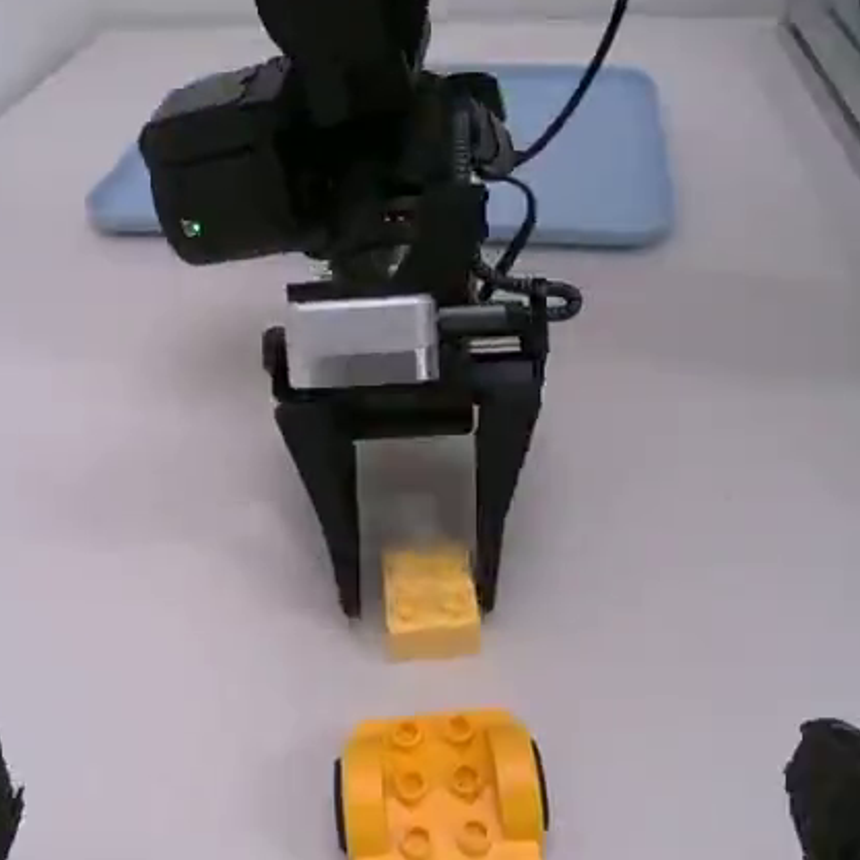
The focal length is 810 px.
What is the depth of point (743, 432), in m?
0.367
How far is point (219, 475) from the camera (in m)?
0.363
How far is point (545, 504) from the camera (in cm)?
34.1
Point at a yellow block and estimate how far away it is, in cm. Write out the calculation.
Location: (434, 617)
Endpoints: (387, 608), (475, 598)
Span in the image = sqrt((475 - 387)^2 + (608 - 598)^2) = 89 px
True span ≈ 3.2 cm
Distance from the camera = focal length * true span / span in the image = 810 * 3.2 / 89 = 29.1 cm
